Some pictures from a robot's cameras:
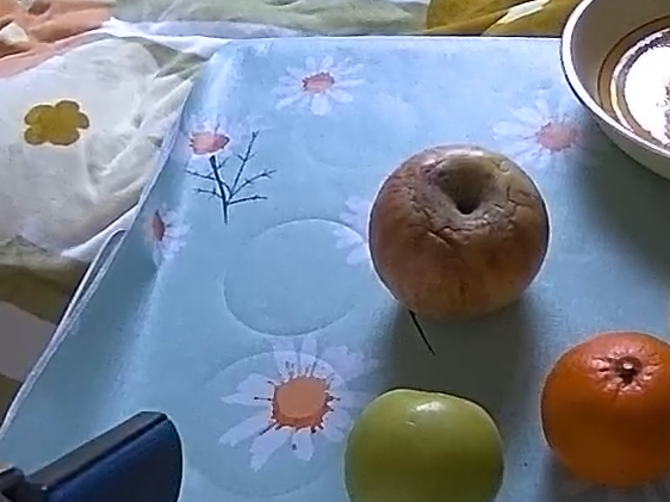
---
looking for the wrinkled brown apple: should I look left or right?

right

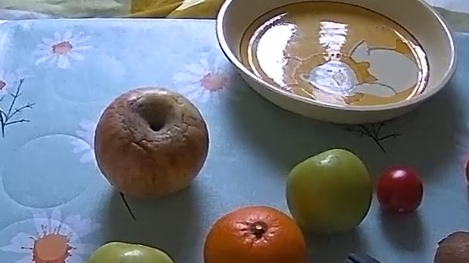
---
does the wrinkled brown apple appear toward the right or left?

left

